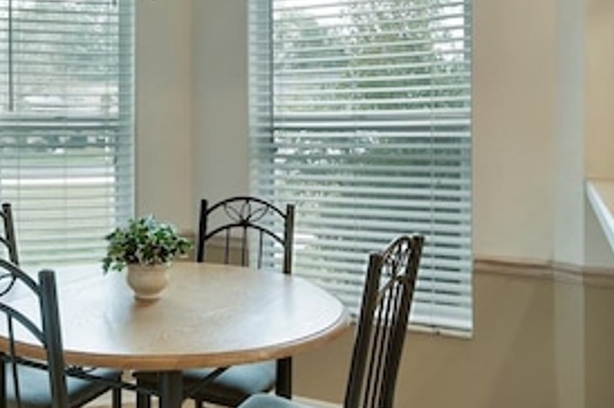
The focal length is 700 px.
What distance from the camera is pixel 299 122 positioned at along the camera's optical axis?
128 inches

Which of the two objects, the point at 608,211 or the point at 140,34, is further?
the point at 140,34

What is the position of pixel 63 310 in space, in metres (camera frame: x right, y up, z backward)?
(-0.68, -0.30, -1.88)

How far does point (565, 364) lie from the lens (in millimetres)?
2903

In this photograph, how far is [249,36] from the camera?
3283mm

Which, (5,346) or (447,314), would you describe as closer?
(5,346)

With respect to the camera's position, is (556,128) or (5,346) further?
(556,128)

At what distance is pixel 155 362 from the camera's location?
1519 mm

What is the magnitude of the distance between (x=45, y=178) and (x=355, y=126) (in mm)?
1422

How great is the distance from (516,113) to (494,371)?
104 cm

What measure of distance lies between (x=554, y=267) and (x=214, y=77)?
1.70m

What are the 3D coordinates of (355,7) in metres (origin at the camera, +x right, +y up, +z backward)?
(0.20, 0.87, -3.10)

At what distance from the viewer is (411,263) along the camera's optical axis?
6.06ft

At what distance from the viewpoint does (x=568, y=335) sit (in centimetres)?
289

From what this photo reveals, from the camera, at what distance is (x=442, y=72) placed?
300 cm

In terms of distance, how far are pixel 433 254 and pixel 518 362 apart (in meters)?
0.52

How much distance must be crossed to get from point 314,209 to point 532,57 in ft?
3.57

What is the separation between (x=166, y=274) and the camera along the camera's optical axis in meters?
2.02

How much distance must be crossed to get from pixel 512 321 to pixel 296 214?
3.29 ft

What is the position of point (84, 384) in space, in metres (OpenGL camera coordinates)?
(-0.72, -0.58, -2.19)

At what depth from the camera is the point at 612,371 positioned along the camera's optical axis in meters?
2.79
